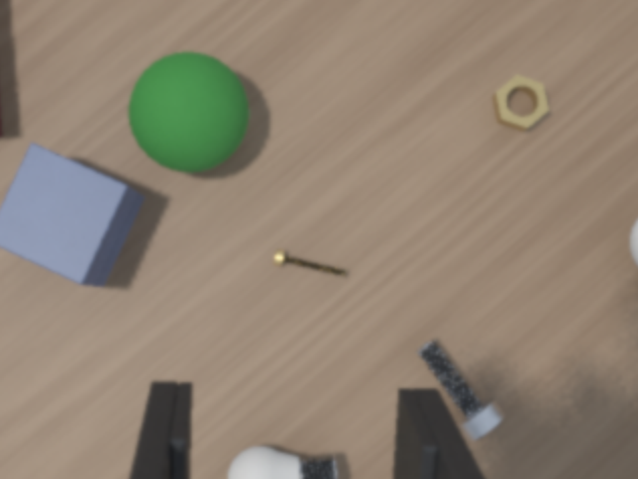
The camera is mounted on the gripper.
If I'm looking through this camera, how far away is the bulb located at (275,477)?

33.0 cm

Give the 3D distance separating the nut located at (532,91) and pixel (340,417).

12.8 cm

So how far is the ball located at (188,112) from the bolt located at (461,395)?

12.7 cm

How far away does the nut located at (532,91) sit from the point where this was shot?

35.3 cm

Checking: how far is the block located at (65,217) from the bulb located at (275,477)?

10.6 cm

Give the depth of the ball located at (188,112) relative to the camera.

31.7 cm

